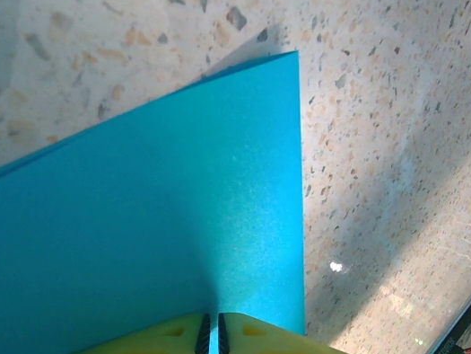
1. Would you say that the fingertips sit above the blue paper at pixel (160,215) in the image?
no
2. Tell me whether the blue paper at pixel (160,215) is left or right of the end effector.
left
